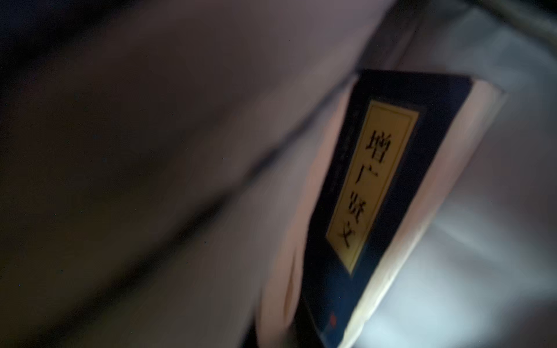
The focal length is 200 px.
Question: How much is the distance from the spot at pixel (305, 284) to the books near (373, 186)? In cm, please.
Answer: 7.0cm

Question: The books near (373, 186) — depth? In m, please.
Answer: 0.086m

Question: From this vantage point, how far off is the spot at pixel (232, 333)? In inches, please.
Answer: 2.5in

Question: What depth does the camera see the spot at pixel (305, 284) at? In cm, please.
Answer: 11.7cm

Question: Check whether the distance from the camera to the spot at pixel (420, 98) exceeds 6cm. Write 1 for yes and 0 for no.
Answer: 1

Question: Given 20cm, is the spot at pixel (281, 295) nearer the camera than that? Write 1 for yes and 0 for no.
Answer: 1

